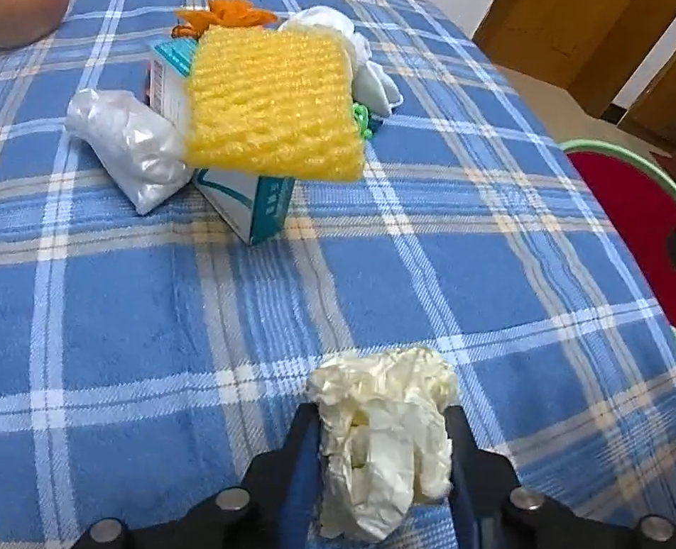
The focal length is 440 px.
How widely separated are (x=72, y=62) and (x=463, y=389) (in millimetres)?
297

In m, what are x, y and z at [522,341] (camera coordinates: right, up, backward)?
(0.083, -0.030, -0.183)

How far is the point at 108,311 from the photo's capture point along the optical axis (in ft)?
0.463

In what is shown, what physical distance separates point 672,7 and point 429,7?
2.076 metres

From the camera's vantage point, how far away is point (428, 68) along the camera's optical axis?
31.7cm

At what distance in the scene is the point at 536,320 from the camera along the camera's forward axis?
192 millimetres

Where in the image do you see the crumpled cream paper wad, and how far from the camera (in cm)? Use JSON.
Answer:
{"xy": [385, 440], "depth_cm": 9.1}

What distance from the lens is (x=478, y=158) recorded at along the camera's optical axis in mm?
259

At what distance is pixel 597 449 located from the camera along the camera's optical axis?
158mm

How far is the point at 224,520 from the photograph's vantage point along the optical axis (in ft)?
0.232

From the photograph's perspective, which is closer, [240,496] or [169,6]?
[240,496]

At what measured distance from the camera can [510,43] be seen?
1.832 meters

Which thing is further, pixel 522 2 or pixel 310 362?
pixel 522 2

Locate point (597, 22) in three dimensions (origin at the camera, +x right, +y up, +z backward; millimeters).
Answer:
(1303, 1370, -1715)

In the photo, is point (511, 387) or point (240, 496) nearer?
point (240, 496)

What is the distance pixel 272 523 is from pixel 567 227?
245 millimetres

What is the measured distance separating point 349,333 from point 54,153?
0.167m

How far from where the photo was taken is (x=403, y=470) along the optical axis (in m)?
0.087
